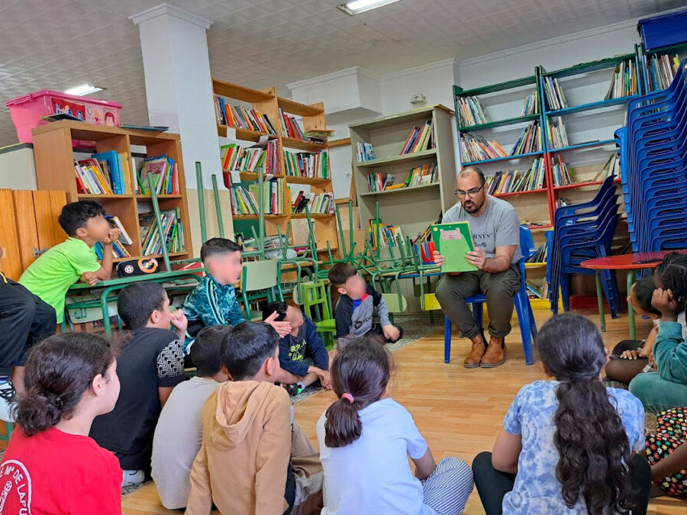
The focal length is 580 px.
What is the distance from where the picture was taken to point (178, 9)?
4.43 m

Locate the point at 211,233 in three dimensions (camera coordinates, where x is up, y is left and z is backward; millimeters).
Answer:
(187, 1015, -4513)

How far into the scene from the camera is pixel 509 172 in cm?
608

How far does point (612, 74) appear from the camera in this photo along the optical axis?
5.70 m

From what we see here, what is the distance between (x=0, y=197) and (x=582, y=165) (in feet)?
16.6

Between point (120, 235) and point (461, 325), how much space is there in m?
2.27

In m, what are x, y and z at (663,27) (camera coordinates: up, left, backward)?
(2.07, -2.89, -5.15)

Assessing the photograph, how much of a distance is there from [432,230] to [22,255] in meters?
2.21

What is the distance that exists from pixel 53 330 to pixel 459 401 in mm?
1968

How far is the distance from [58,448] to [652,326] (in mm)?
3771

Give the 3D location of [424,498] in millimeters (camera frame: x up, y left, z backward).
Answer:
(-626, -209, -1506)

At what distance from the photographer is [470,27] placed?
5.54 metres

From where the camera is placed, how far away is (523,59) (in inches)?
246

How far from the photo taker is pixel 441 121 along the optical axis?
6.18 metres

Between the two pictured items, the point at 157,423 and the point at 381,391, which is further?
the point at 157,423

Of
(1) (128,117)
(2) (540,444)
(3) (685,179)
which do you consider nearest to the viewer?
(2) (540,444)

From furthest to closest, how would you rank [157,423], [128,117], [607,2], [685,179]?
[128,117], [607,2], [685,179], [157,423]

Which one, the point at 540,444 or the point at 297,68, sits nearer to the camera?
the point at 540,444

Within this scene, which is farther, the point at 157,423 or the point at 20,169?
the point at 20,169

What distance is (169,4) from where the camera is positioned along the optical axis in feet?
14.3

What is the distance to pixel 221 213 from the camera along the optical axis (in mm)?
4542

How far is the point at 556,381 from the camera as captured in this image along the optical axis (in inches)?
49.8

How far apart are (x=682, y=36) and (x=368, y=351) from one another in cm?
519
